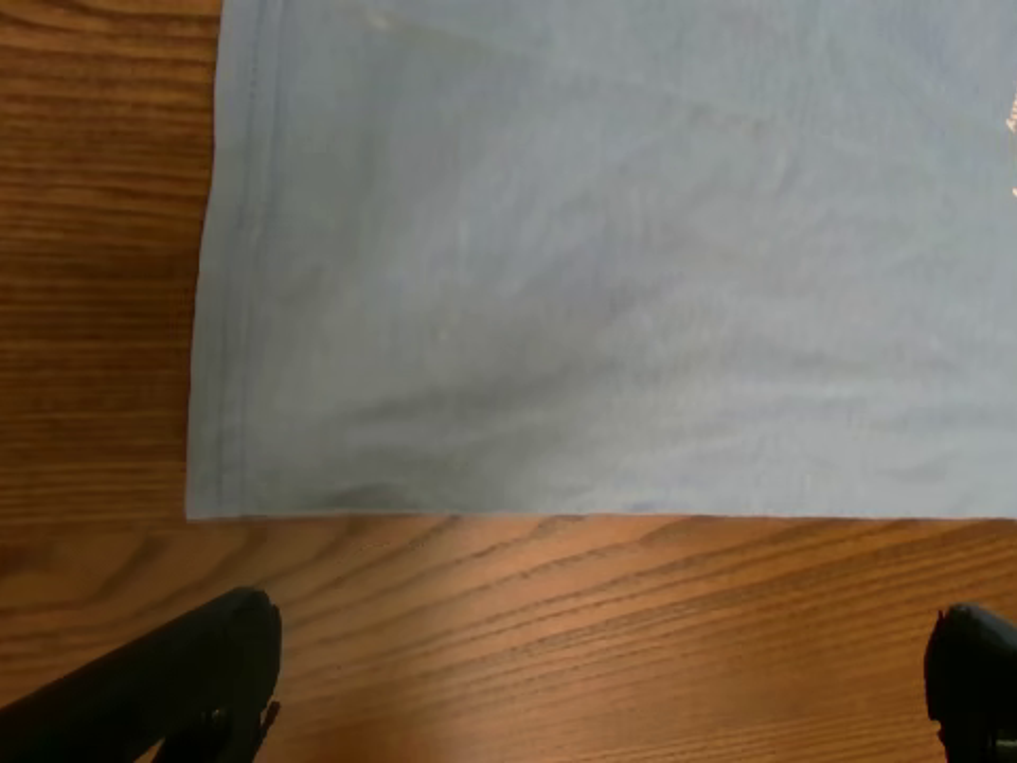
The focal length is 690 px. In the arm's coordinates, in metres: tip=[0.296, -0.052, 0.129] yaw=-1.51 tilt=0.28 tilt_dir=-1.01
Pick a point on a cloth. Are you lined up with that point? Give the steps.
Cloth: pixel (797, 257)
Spot straight below the gripper: (502, 353)
Gap right in the image ≈ 0.102 m
Gap up in the image ≈ 0.028 m
Image right, in the arm's axes = (cos(yaw), sin(yaw)) = (cos(-1.51), sin(-1.51)) = (0.061, -0.998)
Image up, in the arm's axes = (-sin(yaw), cos(yaw)) = (0.998, 0.061)
Move = gap right × image right + gap up × image up = 0.102 × (0.061, -0.998) + 0.028 × (0.998, 0.061) = (0.034, -0.100) m
New position = tip + move = (0.296, -0.052) + (0.034, -0.100) = (0.330, -0.152) m
Distance to move = √(0.034² + (-0.100)²) = 0.106 m
Lined up (within 0.02 m)? 0.106 ≥ 0.02, so no
